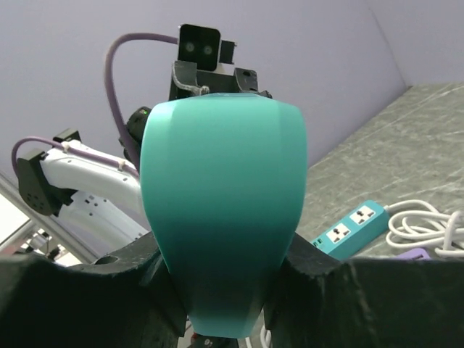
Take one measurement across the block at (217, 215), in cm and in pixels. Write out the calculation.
True size ≈ 3.7 cm
Opposite edges: (146, 215), (300, 215)
Size in pixels = 300 − 146 = 154 px
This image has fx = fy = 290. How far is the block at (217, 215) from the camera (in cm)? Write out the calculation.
Depth = focal length × true size / size in pixels = 290 × 3.7 / 154 = 7.0 cm
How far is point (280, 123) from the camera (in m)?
0.067
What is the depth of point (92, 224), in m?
0.468
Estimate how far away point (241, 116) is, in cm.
6.8
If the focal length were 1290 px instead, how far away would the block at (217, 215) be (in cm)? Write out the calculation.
Depth = focal length × true size / size in pixels = 1290 × 3.7 / 154 = 31.0 cm
